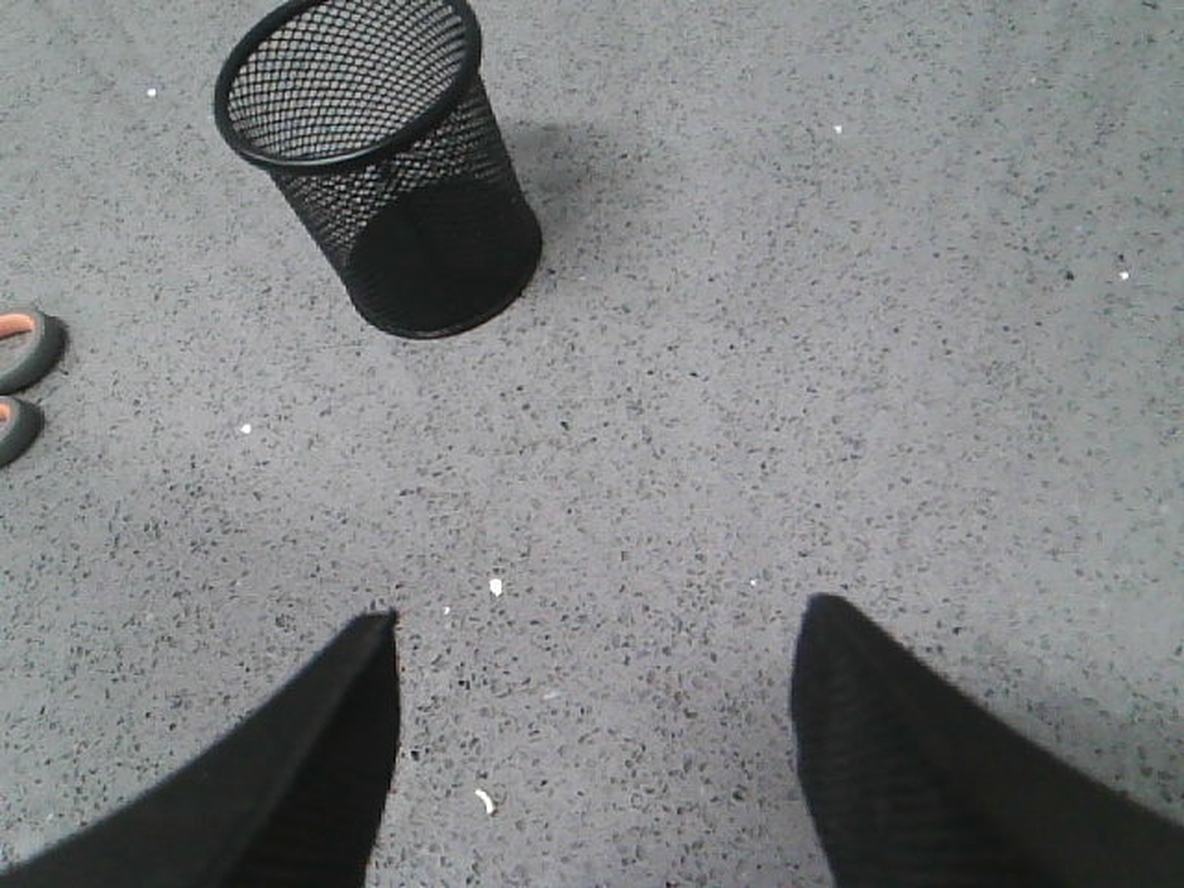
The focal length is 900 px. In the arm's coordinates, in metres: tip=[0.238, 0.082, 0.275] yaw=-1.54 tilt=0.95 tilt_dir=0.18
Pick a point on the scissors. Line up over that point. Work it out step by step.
Scissors: at (23, 420)
Spot straight below the gripper: (726, 850)
Error right in the image ≈ -0.256 m
Error up in the image ≈ 0.166 m
Image right, in the arm's axes = (cos(yaw), sin(yaw)) = (cos(-1.54), sin(-1.54)) = (0.031, -1.000)
Image up, in the arm's axes = (-sin(yaw), cos(yaw)) = (1.000, 0.031)
Move = error right * image right + error up * image up = -0.256 * (0.031, -1.000) + 0.166 * (1.000, 0.031) = (0.158, 0.261) m
Goal = tip + move = (0.238, 0.082) + (0.158, 0.261) = (0.396, 0.343) m
Length of the move = sqrt(0.158^2 + 0.261^2) = 0.305 m
Lined up already (within 0.02 m)? 0.305 >= 0.02, so no
